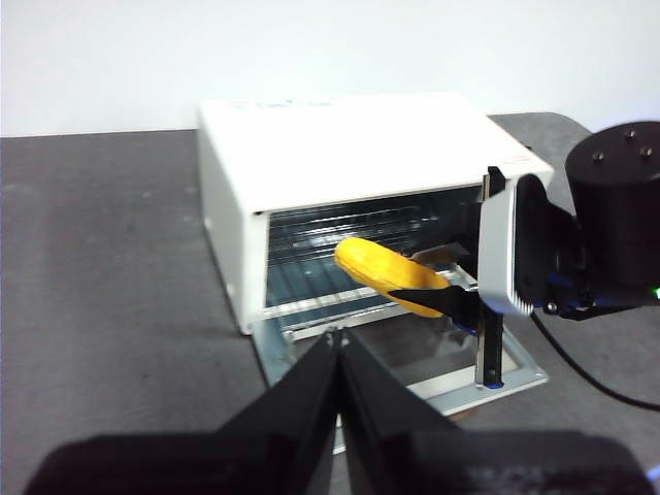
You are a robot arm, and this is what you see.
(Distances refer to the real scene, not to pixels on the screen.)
pixel (552,90) to pixel (187,262) straight line: 941 mm
pixel (298,81) distance from viewpoint: 868 mm
more distant of pixel (215,69) / pixel (263,134): pixel (215,69)
shallower of pixel (481,422) and pixel (552,90): pixel (481,422)
depth to pixel (584,359): 586 mm
